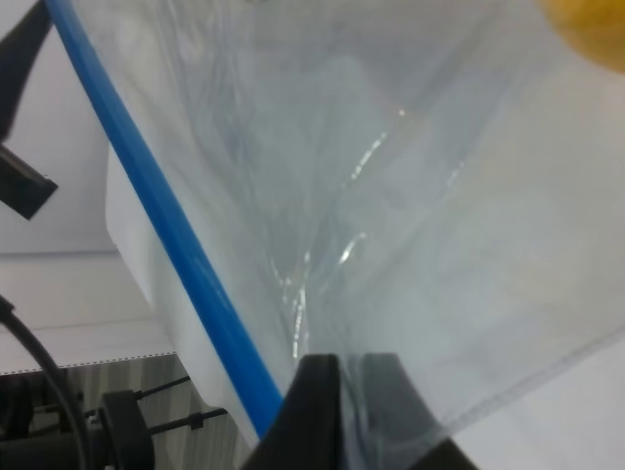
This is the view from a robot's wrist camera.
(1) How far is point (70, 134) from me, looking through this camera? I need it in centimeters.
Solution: Close to 78.1 centimeters.
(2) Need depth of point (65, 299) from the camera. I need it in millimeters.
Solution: The camera is 1355 millimeters from point (65, 299).
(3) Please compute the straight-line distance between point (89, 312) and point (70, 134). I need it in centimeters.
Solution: My estimate is 69.7 centimeters.
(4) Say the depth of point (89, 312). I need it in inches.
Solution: Around 55.0 inches.
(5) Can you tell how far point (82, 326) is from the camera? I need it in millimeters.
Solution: That's 1416 millimeters.
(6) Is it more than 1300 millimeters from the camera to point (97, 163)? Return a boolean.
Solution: false
